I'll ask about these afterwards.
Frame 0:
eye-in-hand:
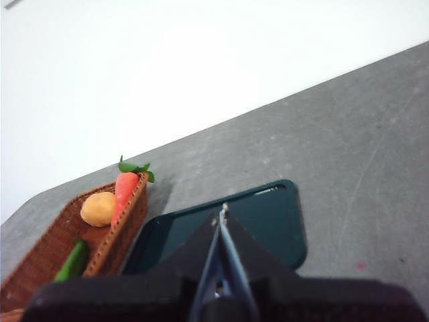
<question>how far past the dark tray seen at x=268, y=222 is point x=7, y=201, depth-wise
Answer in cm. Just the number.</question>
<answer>60.9</answer>
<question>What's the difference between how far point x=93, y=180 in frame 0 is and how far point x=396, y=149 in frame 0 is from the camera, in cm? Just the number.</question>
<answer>44.6</answer>
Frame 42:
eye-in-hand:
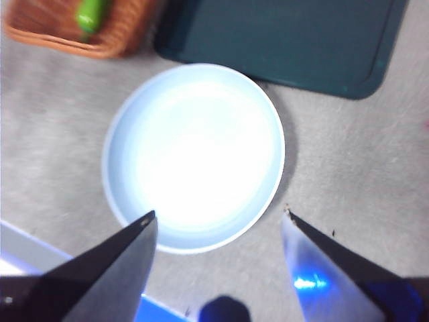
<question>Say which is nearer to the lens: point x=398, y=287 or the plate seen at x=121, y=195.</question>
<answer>point x=398, y=287</answer>
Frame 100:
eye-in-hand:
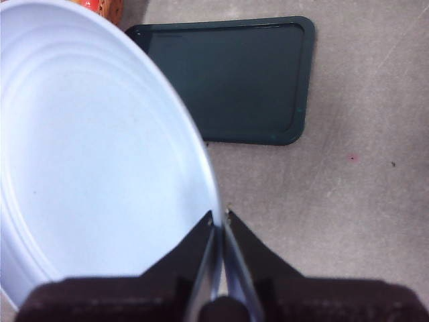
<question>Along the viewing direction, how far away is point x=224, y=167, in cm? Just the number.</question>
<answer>34.6</answer>
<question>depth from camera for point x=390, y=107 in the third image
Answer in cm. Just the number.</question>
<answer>31.6</answer>
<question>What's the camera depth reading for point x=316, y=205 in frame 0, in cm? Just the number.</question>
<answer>39.4</answer>
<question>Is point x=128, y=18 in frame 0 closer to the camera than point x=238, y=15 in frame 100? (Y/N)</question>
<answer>N.</answer>
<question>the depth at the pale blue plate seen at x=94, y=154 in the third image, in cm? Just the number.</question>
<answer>16.7</answer>
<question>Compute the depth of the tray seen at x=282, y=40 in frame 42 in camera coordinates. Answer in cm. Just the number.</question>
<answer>33.1</answer>
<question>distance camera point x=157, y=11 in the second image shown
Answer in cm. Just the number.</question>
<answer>38.6</answer>
